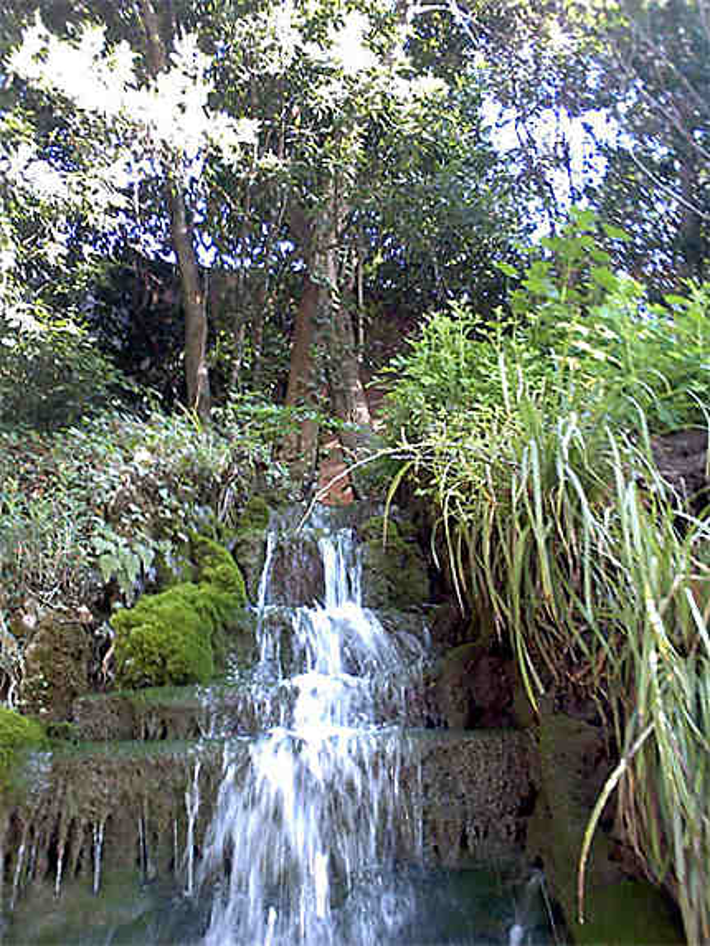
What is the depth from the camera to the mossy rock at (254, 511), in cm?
534.0
